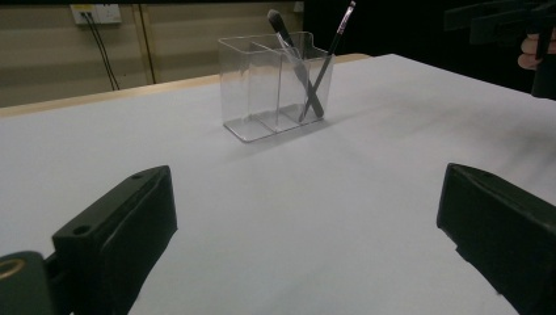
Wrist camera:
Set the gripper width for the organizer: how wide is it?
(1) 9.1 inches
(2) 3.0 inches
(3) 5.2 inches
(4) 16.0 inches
(3)
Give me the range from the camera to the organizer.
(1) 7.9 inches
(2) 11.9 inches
(2)
